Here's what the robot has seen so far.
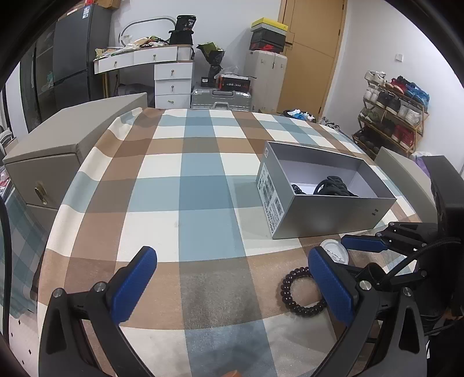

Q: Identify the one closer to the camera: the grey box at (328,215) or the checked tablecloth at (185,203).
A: the grey box
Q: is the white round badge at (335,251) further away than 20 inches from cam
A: no
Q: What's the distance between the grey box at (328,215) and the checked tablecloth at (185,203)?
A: 6.1 inches
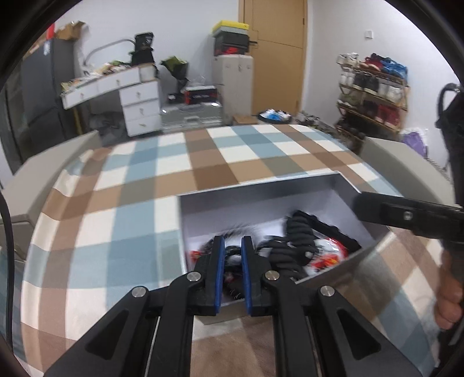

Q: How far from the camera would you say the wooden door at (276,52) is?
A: 60.0 inches
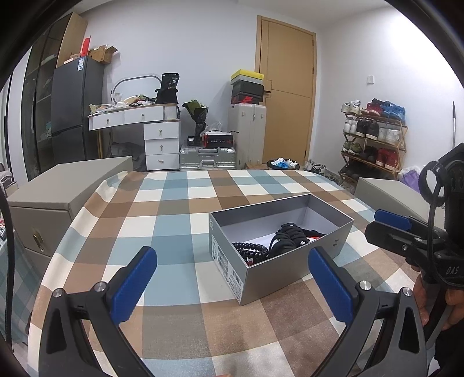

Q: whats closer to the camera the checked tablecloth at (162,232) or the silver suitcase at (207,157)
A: the checked tablecloth
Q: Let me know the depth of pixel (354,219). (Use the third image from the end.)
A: 7.0 inches
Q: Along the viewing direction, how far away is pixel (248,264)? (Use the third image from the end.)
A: 6.2 inches
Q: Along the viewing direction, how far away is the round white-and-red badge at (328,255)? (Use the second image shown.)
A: 5.9 inches
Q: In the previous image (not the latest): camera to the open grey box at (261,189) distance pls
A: 6.6 inches
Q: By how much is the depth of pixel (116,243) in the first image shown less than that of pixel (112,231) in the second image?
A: 1.6 inches
